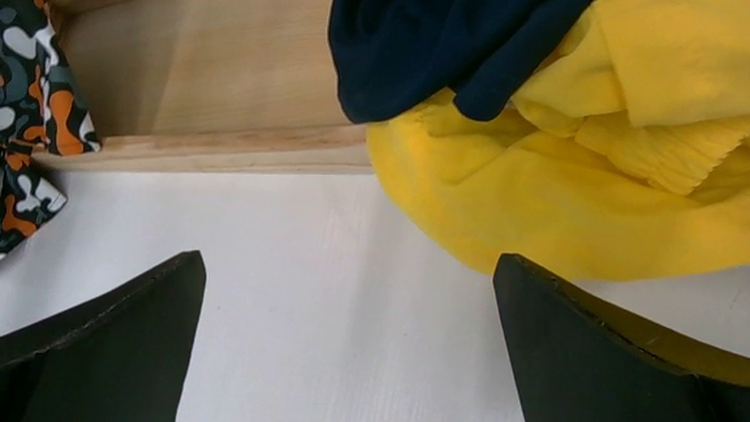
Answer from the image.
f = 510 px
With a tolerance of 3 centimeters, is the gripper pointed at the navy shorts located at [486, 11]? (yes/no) no
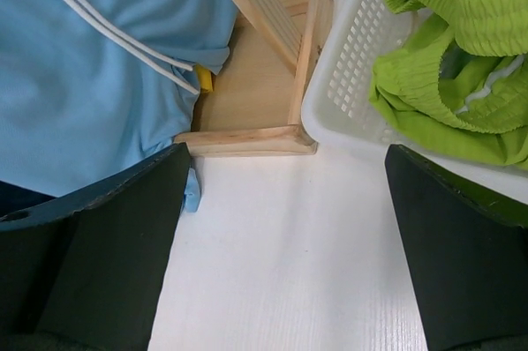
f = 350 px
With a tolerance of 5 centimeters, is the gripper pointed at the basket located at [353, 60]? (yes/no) no
